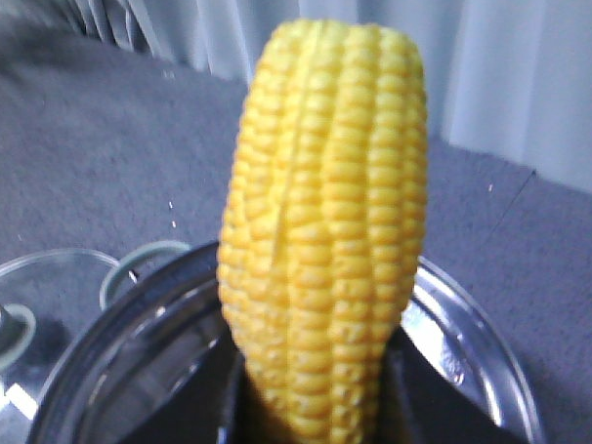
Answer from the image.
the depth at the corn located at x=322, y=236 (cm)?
7.8 centimeters.
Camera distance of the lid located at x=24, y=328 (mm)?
458 millimeters.
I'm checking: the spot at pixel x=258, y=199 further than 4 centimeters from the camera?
Yes.
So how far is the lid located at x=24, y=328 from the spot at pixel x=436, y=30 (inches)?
18.9 inches.
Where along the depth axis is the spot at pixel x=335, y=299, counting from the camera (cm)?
7.8 centimeters.
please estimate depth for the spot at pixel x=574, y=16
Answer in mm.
362 millimeters.
